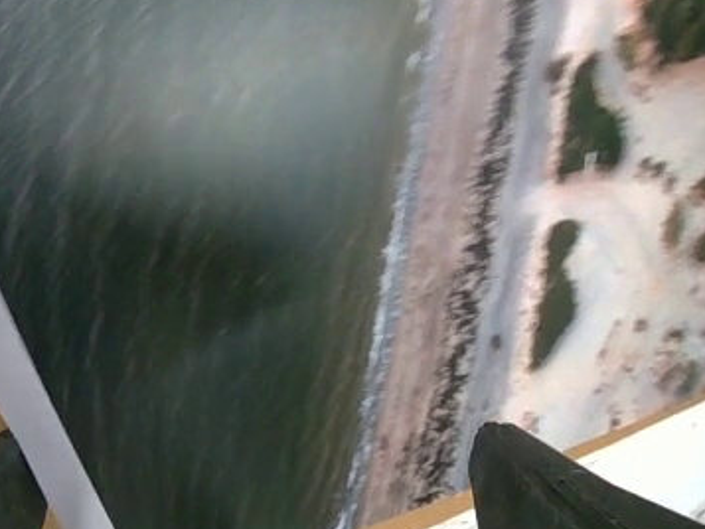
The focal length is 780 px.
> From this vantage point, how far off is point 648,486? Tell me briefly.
Looks like 302 millimetres.
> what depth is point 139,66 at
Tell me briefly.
I'd estimate 144 millimetres.
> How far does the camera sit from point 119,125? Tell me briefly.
Roughly 146 millimetres from the viewpoint.
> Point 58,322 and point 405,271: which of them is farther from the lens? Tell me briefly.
Looks like point 405,271.
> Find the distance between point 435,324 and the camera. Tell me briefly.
205 millimetres from the camera.
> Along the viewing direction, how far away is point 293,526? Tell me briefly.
Approximately 213 millimetres.
